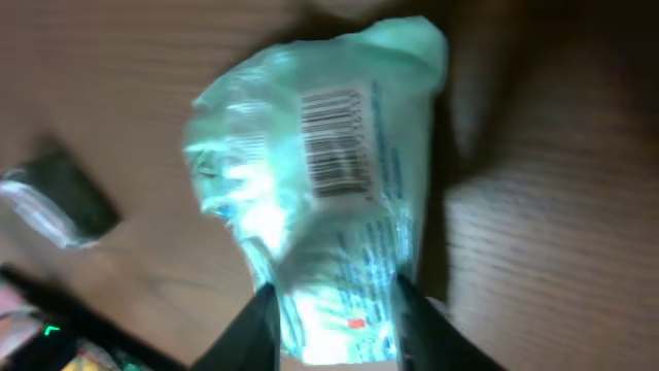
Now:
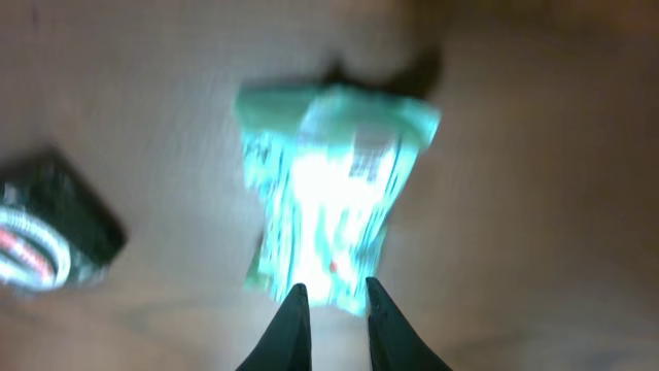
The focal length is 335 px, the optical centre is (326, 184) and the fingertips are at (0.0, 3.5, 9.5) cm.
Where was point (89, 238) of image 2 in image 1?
[80, 212]
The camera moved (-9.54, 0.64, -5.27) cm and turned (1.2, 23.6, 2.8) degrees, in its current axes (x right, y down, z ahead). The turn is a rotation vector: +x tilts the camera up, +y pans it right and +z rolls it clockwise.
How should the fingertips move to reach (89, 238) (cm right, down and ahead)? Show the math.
In image 1: (80, 212)
Lens distortion: small
Without the rotation = (80, 212) rotated by (-1.2, -23.6, -2.8) degrees = (-250, 262)
Disparity in x = -250 - 89 = -339 px
Pixels from centre = -250 - 326 = -576 px
Depth = (focal length × move right - pixels from centre × move ahead) / disparity = (335 × (-9.54) - (-576) × (-5.27)) / (-339) = (-3195.9 - 3035.52) / (-339) = -6231.42 / (-339) = 18.4 cm
Right of the camera ≈ -13.2 cm
Down from the camera ≈ 3.0 cm
Offset = (right, down, depth) - fingertips = (-13.2, 3.0, 18.4) - (0.0, 3.5, 9.5) = (-13.2, -0.5, 8.9) cm
Would the fingertips close on that exact spot? no
